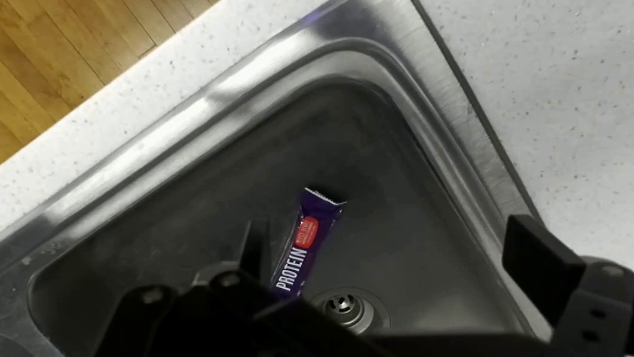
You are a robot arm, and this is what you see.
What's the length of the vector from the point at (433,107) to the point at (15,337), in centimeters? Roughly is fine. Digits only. 40
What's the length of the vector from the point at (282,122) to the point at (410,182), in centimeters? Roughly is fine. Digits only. 15
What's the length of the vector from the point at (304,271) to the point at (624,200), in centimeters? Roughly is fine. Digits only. 30
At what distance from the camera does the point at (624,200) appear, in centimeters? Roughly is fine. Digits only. 36
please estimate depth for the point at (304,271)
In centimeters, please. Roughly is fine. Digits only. 49
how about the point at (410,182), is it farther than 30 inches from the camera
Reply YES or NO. NO
